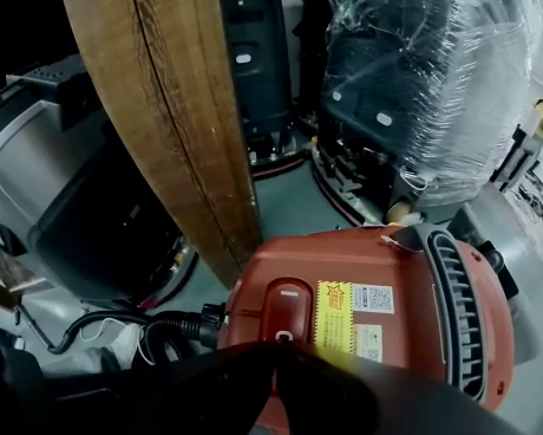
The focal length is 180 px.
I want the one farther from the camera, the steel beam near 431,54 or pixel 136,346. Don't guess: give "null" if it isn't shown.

null

